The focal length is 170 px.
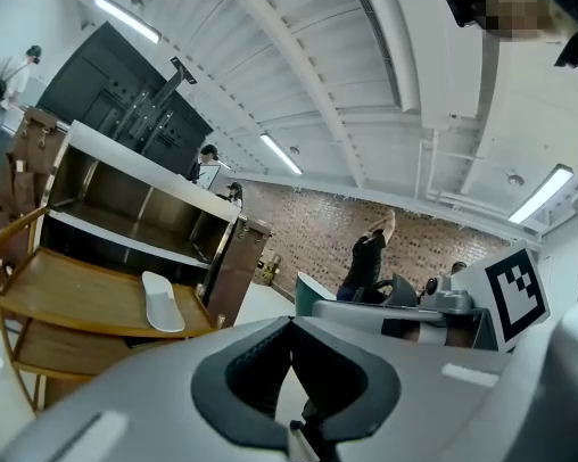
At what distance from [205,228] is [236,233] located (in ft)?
1.002

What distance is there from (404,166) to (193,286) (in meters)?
3.153

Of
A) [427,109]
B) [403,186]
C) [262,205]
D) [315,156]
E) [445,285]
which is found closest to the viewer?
[445,285]

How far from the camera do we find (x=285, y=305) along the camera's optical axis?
9.484 feet

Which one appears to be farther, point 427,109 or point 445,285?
point 427,109

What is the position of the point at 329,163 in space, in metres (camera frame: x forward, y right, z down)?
(3.434, 0.844, -1.429)

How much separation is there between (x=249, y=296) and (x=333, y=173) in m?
3.110

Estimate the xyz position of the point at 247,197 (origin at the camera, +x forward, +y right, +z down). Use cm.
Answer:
(538.6, -133.0, -108.1)

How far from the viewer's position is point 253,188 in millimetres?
5414

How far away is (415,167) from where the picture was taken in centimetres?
226.8

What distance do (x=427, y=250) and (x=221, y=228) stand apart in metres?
2.983

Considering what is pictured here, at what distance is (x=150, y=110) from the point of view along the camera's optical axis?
765mm

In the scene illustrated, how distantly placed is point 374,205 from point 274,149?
7.048ft

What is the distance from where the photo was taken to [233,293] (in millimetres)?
897

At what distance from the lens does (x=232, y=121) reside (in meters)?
3.285

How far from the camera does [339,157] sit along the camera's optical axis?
3080mm

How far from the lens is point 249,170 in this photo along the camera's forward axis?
5.386m

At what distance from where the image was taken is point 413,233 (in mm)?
2525

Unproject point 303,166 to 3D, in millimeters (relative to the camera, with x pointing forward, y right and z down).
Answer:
(4075, 346, -1584)

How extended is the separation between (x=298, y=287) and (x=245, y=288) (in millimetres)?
1867

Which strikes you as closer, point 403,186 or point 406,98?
point 406,98

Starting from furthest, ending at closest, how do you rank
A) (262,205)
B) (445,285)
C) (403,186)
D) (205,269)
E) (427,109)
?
(262,205) > (403,186) > (427,109) > (205,269) > (445,285)
